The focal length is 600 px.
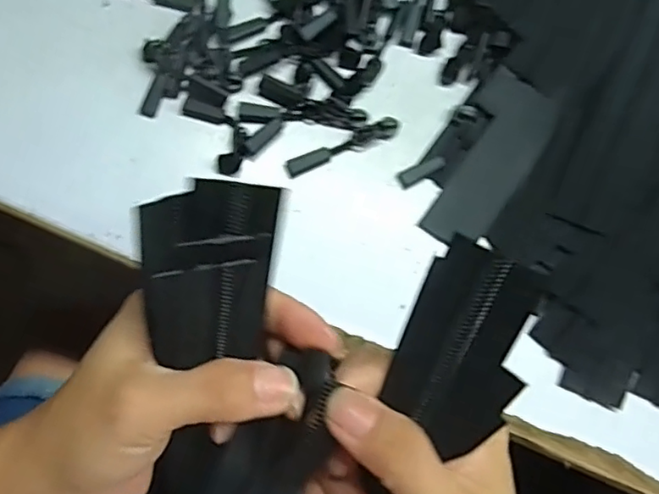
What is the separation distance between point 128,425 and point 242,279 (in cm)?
5.9

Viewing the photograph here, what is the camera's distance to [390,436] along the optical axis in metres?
0.199

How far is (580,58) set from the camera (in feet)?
1.039

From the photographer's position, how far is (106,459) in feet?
0.618

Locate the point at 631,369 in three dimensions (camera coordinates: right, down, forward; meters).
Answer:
(0.146, 0.060, 0.313)

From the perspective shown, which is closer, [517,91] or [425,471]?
[425,471]

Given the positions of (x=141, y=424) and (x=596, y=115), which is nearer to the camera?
(x=141, y=424)

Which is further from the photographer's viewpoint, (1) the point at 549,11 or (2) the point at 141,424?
(1) the point at 549,11

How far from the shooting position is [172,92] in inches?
12.51

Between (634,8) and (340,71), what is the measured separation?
14.5cm

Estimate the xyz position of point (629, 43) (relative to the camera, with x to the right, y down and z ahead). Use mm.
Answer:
(144, -99, 309)

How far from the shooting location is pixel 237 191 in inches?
7.29

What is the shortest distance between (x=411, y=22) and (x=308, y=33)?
2.40 inches

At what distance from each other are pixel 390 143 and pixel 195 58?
0.116m

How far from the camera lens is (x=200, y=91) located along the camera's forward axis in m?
0.318

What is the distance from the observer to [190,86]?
0.319 metres

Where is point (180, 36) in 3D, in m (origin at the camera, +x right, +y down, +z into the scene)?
(-0.083, -0.116, 0.323)

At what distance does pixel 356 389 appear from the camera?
0.212 meters

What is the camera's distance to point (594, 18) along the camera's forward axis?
0.315 m

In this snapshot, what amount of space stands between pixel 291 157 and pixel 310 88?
0.040 m

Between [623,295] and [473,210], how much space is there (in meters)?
0.080
